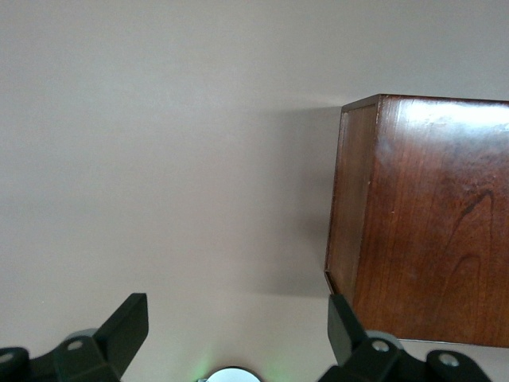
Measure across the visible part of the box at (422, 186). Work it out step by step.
Physical size ≈ 34.0 cm
Endpoints: (414, 338), (428, 97)
Size in pixels = √((428 − 414)² + (338 − 97)²) = 241 px
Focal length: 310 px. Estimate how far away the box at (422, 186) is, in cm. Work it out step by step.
Depth = focal length × physical size ÷ size in pixels = 310 × 34.0 ÷ 241 = 43.7 cm
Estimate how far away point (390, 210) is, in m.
0.41
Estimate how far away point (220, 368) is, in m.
0.72
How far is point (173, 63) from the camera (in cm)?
59.0
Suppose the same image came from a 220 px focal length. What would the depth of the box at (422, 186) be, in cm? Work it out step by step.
Depth = focal length × physical size ÷ size in pixels = 220 × 34.0 ÷ 241 = 31.0 cm
